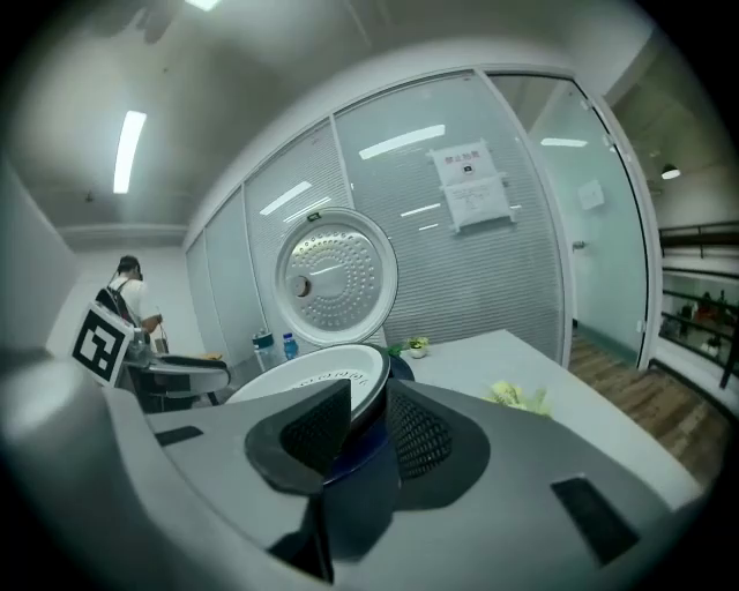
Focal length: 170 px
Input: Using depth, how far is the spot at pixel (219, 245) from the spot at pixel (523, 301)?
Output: 283.2 cm
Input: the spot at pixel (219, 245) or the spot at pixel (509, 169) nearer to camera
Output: the spot at pixel (509, 169)
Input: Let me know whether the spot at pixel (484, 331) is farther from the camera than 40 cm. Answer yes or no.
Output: yes
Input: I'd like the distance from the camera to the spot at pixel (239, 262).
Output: 153.8 cm
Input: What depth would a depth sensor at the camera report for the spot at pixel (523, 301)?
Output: 75.6 cm
